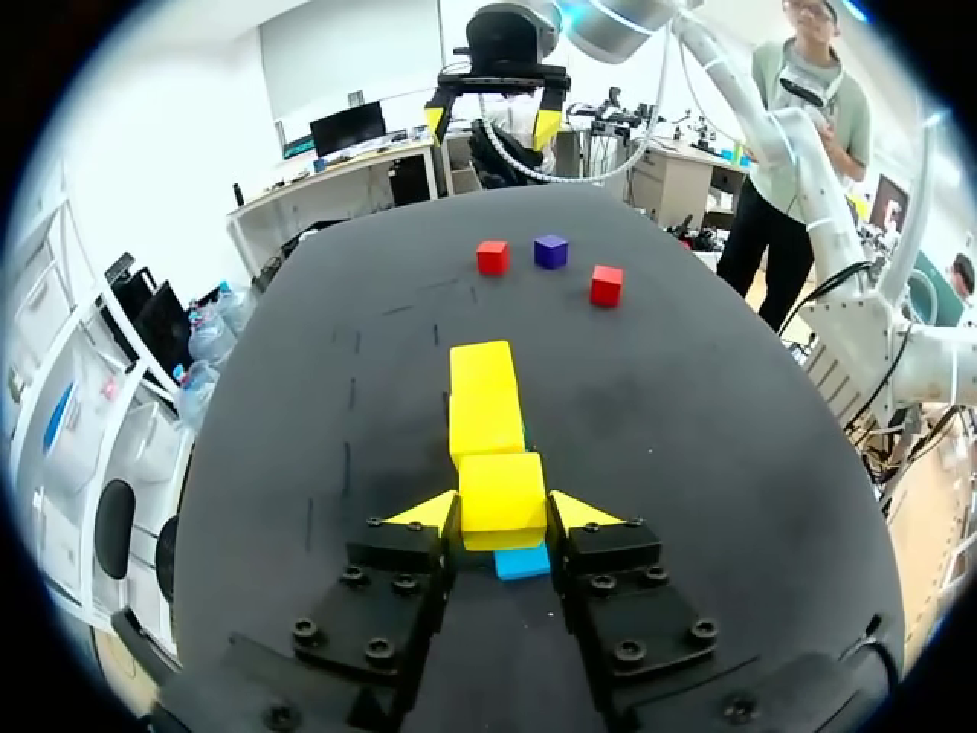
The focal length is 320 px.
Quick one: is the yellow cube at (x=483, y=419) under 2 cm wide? no
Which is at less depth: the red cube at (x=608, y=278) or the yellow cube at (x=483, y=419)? the yellow cube
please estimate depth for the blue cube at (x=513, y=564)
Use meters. 0.143 m
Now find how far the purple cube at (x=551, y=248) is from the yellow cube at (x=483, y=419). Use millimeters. 285 mm
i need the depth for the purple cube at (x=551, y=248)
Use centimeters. 35.6 cm
